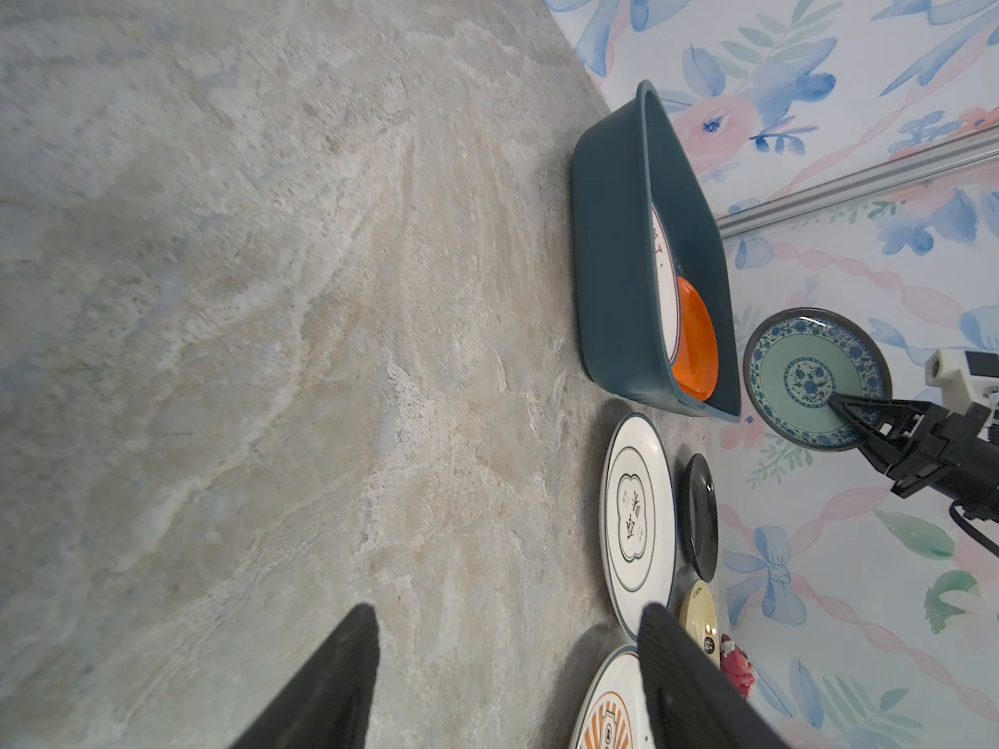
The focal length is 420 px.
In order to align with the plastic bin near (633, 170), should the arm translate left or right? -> right
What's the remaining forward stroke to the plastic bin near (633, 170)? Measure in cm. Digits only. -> 27.4
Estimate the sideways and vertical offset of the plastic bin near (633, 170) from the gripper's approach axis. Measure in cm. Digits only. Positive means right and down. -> (8.6, -7.9)
